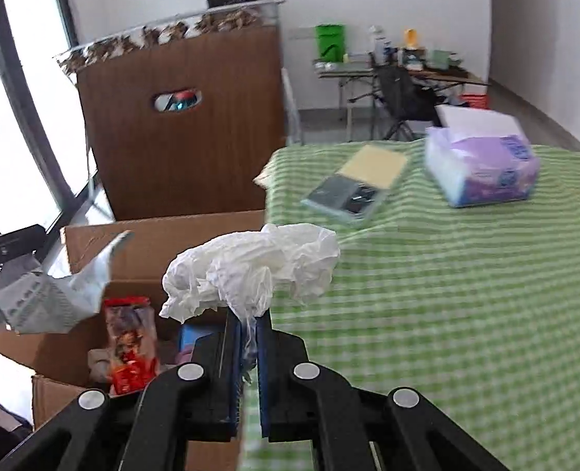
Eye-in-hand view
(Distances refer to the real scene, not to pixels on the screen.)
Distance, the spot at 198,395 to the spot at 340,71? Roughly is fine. Close to 202cm.
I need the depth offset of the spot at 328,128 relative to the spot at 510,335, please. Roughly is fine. About 197cm.
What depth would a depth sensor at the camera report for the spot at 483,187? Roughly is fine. Maybe 31cm.
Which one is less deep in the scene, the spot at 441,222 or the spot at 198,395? The spot at 198,395 is the nearer one.
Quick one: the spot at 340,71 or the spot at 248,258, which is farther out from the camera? That would be the spot at 340,71.
